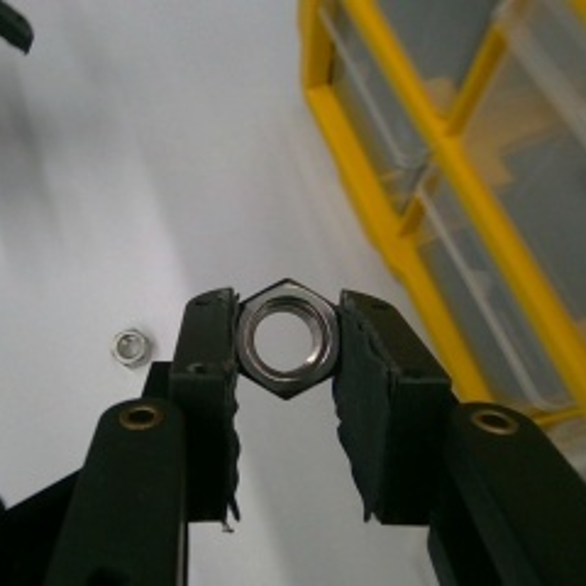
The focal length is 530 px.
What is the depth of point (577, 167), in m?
0.17
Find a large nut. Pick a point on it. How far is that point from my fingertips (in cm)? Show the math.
Where the fingertips would meet: pixel (275, 323), depth ≈ 11.2 cm
Large nut: pixel (286, 299), depth ≈ 11.6 cm
Ahead = object depth − fingertip depth = 11.6 − 11.2 = 0.4 cm
Right of the fingertips ≈ 0.3 cm
Down from the fingertips ≈ -0.5 cm
Straight-line distance = √(ahead² + right² + down²) = √(0.4² + 0.3² + (-0.5)²) = 0.7 cm
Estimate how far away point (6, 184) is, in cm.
38.4
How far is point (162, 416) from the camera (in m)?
0.07
